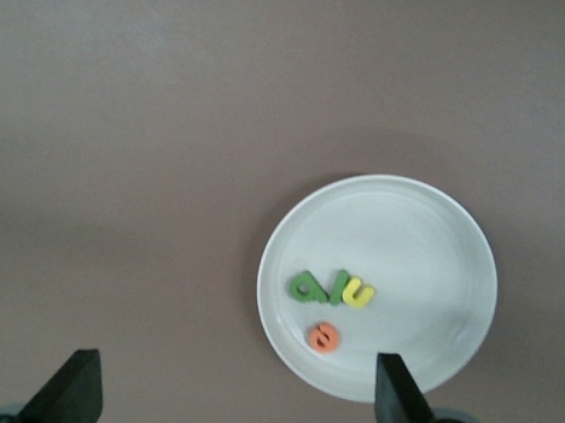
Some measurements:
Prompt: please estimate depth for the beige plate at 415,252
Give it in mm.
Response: 406mm

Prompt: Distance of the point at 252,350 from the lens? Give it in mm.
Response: 436mm

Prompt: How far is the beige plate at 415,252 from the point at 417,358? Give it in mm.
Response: 96mm

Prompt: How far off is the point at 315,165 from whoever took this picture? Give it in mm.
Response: 401mm

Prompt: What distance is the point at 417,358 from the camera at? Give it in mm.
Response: 420mm

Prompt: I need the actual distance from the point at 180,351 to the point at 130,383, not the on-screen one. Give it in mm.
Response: 61mm

